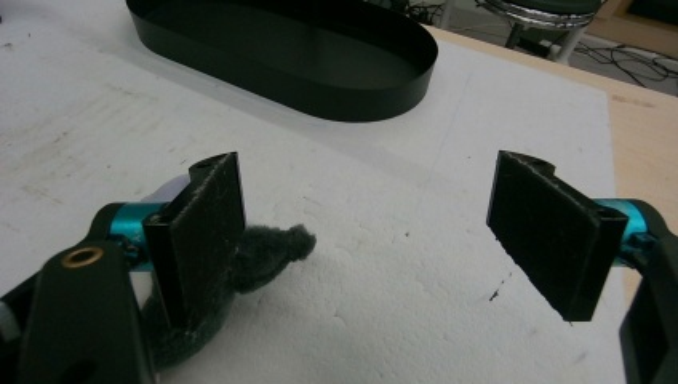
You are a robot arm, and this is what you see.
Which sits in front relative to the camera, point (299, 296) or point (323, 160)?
point (299, 296)
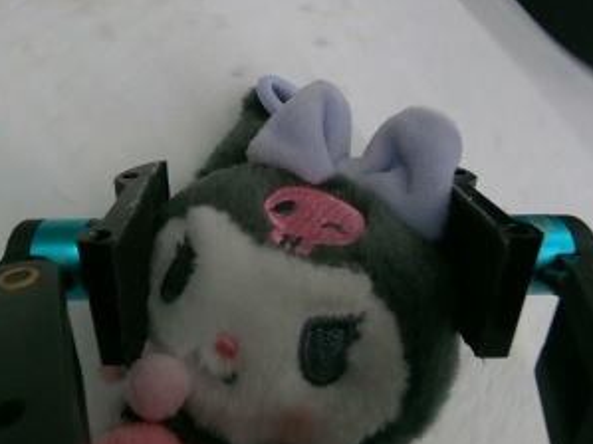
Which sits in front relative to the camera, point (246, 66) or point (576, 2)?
point (246, 66)
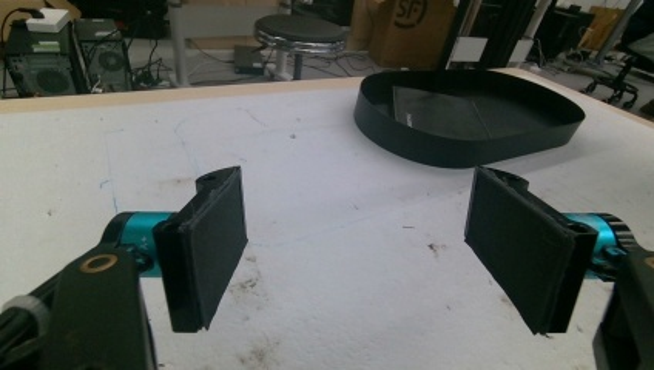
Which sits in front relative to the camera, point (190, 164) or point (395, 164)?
point (190, 164)
